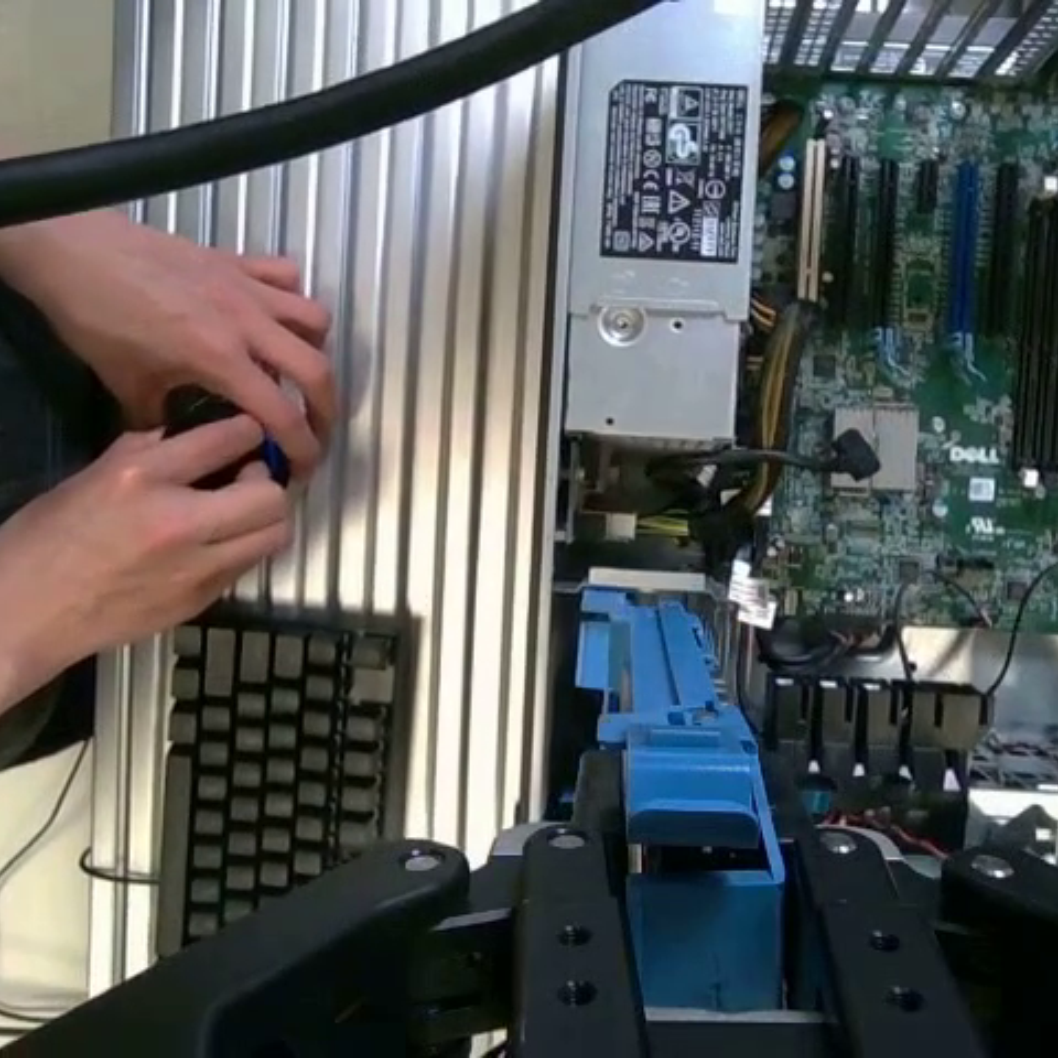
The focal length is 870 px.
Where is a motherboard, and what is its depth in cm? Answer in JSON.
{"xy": [1015, 331], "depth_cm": 45.9}
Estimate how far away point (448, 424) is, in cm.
49.0
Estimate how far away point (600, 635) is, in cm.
33.6
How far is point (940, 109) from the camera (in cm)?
45.6
